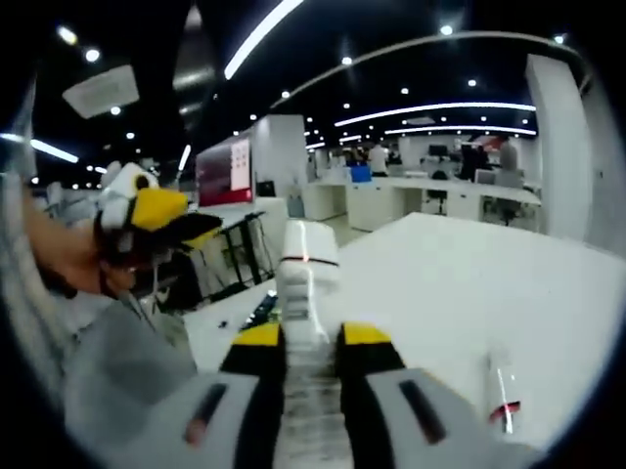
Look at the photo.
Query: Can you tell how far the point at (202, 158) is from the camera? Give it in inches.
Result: 26 in
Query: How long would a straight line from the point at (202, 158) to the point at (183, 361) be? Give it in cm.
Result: 69 cm
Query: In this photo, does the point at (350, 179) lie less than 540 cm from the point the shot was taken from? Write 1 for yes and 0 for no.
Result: 1
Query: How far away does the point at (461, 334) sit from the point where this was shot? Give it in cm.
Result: 26 cm
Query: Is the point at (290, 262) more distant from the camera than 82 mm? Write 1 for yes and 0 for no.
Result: 1
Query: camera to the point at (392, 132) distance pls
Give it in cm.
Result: 526 cm
